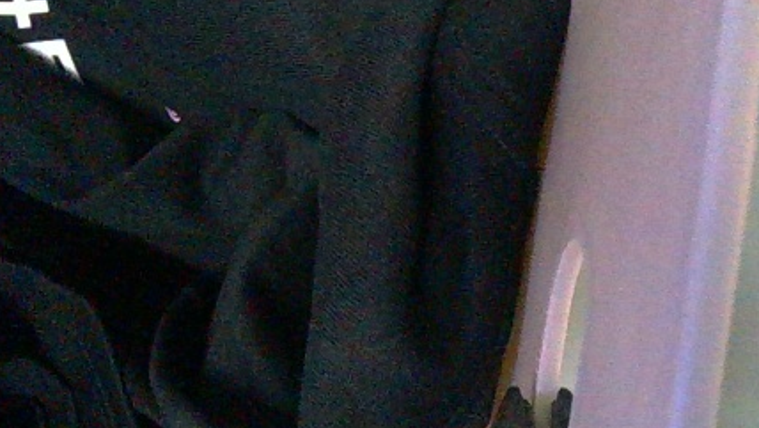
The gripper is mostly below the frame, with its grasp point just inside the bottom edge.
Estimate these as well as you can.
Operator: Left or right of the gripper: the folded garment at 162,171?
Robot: left
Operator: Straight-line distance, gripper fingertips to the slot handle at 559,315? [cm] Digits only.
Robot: 1.5
